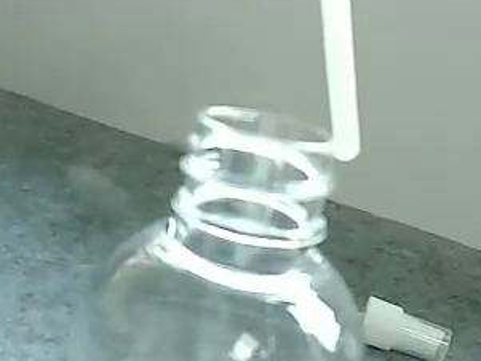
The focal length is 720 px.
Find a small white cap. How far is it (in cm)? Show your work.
Position in the image: (392, 329)
Edges: (397, 351), (411, 315)
Span in pixels = √((411 - 397)² + (351 - 315)²) = 39 px
Actual span ≈ 1.8 cm
Distance from the camera = focal length × actual span / span in pixels = 720 × 1.8 / 39 = 33.2 cm
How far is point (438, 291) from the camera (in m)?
0.402
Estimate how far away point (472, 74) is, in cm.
40.9
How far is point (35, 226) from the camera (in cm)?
40.5
